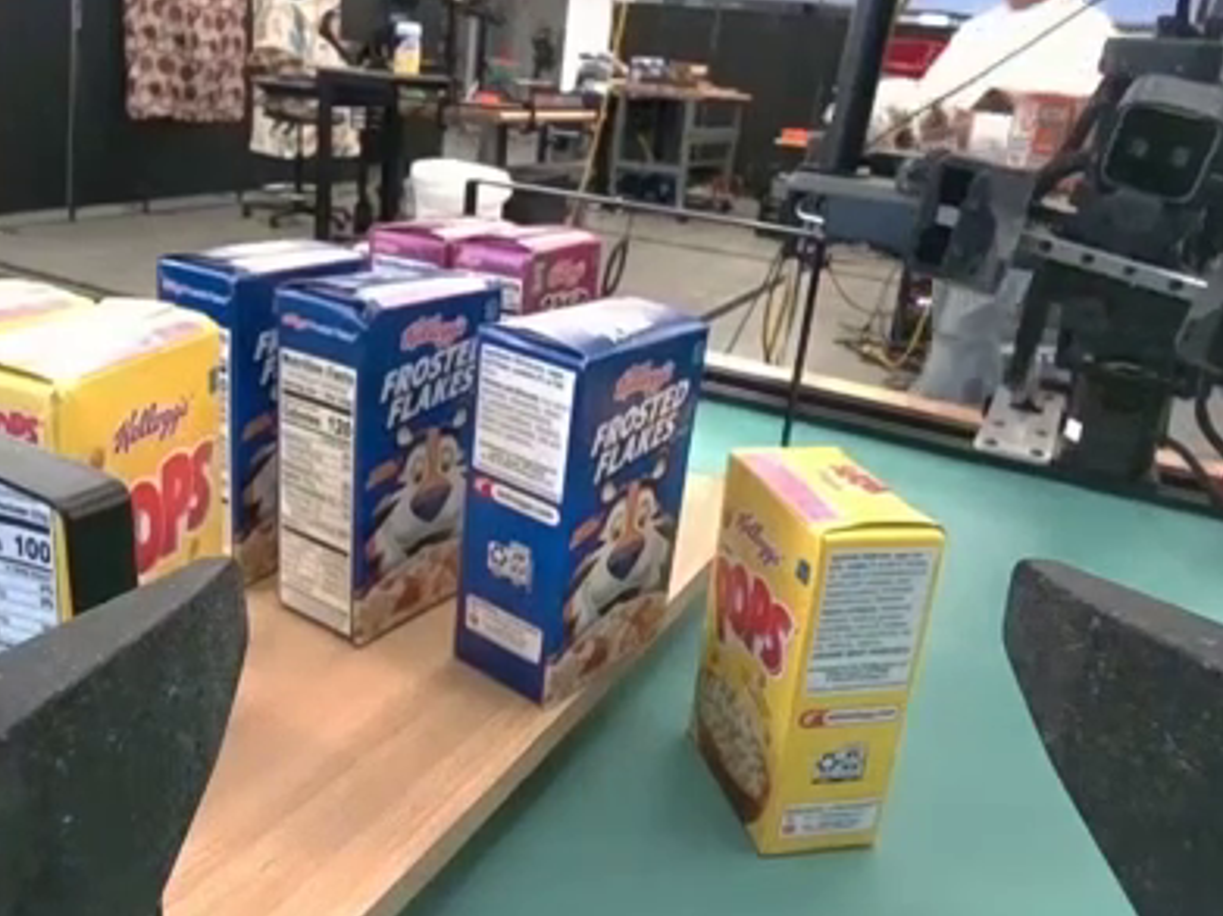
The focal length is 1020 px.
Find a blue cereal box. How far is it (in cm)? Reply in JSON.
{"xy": [589, 367], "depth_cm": 29.3}
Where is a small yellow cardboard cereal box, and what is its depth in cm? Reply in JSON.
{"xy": [89, 382], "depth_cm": 23.2}
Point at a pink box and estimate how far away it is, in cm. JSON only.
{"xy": [542, 261], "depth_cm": 44.3}
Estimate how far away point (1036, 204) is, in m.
0.51
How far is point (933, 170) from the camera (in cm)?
51.4
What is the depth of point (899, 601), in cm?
31.0
